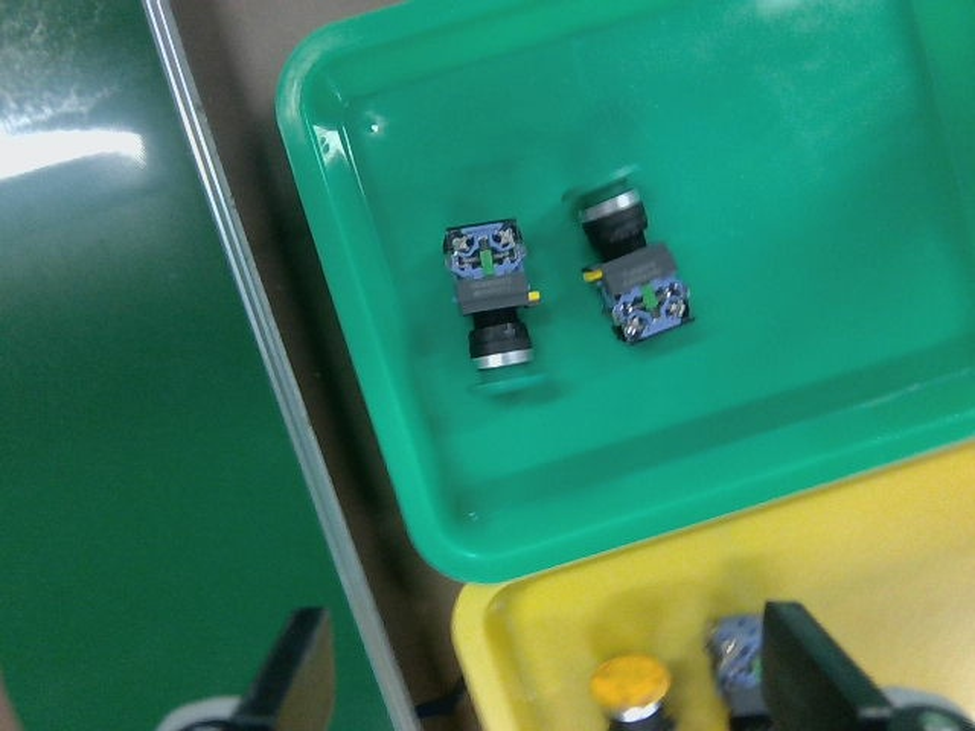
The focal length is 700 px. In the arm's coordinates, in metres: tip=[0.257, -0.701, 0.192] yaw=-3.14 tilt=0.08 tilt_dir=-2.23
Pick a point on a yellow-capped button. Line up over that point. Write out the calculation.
Yellow-capped button: at (628, 684)
Going straight down, the gripper lands at: (497, 472)
Gap right in the image: about 0.061 m
Gap up in the image: about -0.102 m
Image right, in the arm's axes = (cos(yaw), sin(yaw)) = (cos(-3.14), sin(-3.14)) = (-1.000, -0.002)
Image up, in the arm's axes = (-sin(yaw), cos(yaw)) = (0.002, -1.000)
Move = gap right * image right + gap up * image up = 0.061 * (-1.000, -0.002) + (-0.102) * (0.002, -1.000) = (-0.061, 0.102) m
New position = tip + move = (0.257, -0.701) + (-0.061, 0.102) = (0.196, -0.599) m
Distance to move = sqrt((-0.061)^2 + 0.102^2) = 0.119 m
Lined up before the move (within 0.02 m)? 0.119 >= 0.02, so no
